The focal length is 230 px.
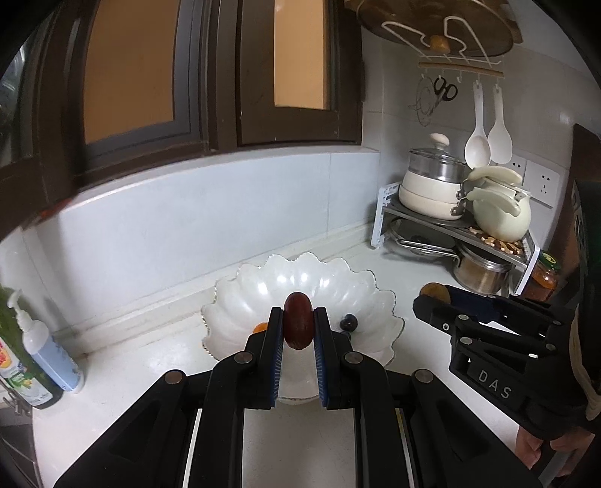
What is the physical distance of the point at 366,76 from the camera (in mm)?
461

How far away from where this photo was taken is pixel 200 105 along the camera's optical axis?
36.3cm

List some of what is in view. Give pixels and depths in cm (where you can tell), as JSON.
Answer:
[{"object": "dark red oval fruit", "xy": [298, 324], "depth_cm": 11.2}, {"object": "white scalloped bowl", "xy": [262, 293], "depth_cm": 40.3}, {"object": "jar", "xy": [542, 273]}]

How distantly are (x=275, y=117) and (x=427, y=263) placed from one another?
502 millimetres

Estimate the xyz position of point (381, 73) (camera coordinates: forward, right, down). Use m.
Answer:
(0.429, 0.214, -0.466)

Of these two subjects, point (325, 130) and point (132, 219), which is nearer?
point (132, 219)

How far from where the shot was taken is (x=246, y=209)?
0.391 meters

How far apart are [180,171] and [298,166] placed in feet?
0.709

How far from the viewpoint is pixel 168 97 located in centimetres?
32.6

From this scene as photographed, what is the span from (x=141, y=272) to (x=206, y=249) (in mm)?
122

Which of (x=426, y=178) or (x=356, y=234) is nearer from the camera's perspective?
(x=426, y=178)

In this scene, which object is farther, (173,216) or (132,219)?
(173,216)

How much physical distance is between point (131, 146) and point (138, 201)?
170 millimetres

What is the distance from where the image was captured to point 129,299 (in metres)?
0.312

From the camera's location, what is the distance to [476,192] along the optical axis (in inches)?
13.94

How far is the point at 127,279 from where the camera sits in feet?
0.980

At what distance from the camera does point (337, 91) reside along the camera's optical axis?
462 millimetres

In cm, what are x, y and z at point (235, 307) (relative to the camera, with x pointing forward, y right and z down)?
(36.2, -10.2, 8.6)
